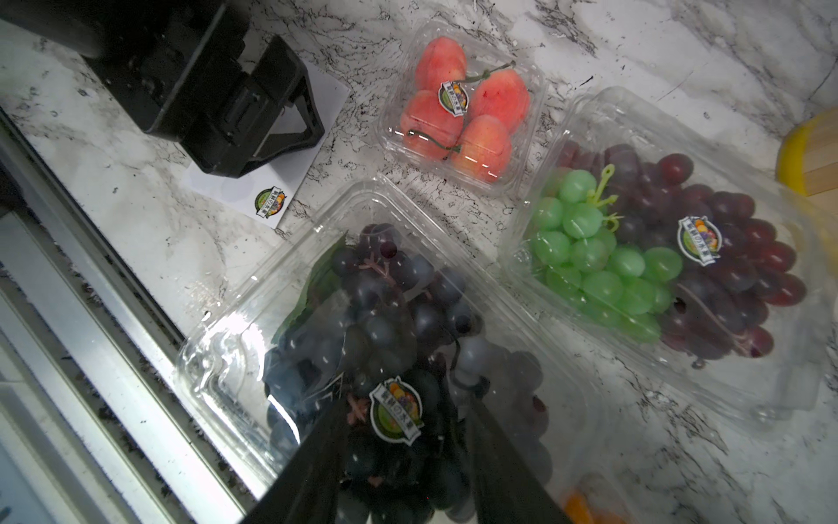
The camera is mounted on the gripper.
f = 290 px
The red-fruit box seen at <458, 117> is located 178 mm from the end effector's fingertips.
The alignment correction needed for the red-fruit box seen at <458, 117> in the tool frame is 32 mm right and 77 mm up.
